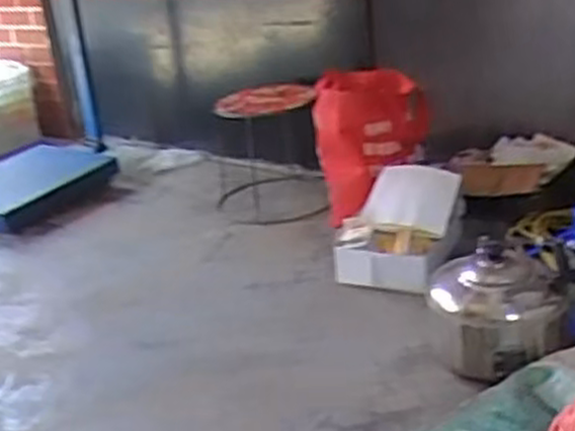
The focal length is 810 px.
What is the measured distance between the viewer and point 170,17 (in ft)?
7.674

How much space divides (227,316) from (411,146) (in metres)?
0.809

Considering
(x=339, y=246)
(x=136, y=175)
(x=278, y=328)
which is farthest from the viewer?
(x=136, y=175)

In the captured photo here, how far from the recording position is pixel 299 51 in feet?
7.591

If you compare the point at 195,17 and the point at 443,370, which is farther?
the point at 195,17

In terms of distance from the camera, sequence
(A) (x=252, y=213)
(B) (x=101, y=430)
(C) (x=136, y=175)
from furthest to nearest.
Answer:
(C) (x=136, y=175)
(A) (x=252, y=213)
(B) (x=101, y=430)

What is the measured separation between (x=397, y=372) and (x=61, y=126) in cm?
159.0

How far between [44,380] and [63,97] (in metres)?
1.245

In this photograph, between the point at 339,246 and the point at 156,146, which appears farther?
the point at 156,146

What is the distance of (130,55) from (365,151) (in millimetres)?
815

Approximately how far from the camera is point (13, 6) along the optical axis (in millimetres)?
2418

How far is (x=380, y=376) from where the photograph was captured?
145.3 cm

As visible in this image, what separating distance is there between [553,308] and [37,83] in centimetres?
190.0

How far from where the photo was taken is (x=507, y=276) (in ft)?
4.601

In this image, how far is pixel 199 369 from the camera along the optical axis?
1515mm

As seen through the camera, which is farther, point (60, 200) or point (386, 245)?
point (60, 200)

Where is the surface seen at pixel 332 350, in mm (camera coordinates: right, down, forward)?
(85, 255, 1530)

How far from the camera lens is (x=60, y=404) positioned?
142.1 centimetres

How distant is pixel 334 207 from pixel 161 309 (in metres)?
0.644

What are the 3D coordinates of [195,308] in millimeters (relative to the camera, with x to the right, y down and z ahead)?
(-191, 193, 1685)

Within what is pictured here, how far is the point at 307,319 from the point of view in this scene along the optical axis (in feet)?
5.406

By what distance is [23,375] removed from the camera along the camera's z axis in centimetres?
150.6

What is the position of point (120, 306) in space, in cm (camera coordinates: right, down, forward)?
(-35.8, 19.5, 173.6)
